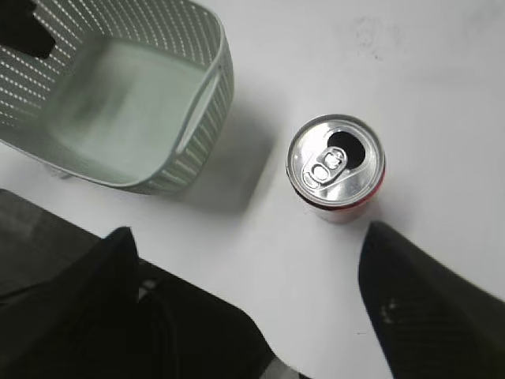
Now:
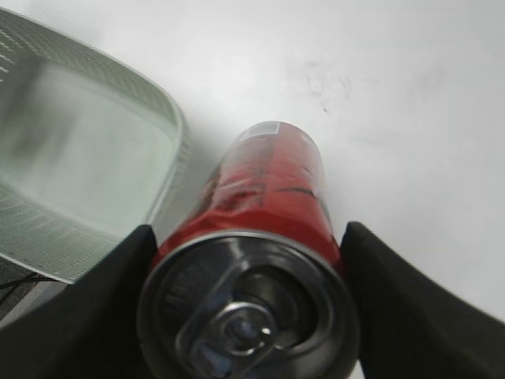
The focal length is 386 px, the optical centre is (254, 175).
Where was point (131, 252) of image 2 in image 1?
on the gripper
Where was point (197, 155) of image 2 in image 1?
[246, 117]
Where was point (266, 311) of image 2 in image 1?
moved
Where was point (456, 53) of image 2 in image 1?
out of view
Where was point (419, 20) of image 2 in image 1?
out of view
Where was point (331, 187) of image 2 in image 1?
[390, 137]
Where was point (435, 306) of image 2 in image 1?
on the gripper
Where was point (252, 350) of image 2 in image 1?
moved
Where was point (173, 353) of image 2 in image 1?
moved
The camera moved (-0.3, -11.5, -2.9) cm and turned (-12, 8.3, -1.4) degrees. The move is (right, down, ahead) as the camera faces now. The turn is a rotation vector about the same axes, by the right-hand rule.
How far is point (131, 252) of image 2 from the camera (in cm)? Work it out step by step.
In image 1: it moves with the camera, so can't triangulate
Depth by eye ≈ 9.8 cm
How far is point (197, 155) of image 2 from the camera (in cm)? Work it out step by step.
In image 1: (246, 117)
Lens distortion: small
Corrected for the turn = (246, 117) rotated by (12, -8.3, 1.4) degrees = (190, 28)
Disparity in y = 28 - 155 = -127 px
Pixels from centre = 28 - 175 = -147 px
Depth = (focal length · move down - pixels from centre · move ahead) / disparity = (386 · (-11.5) - (-147) · (-2.9)) / (-127) = (-4439 - 426.3) / (-127) = -4865.3 / (-127) = 38.3 cm
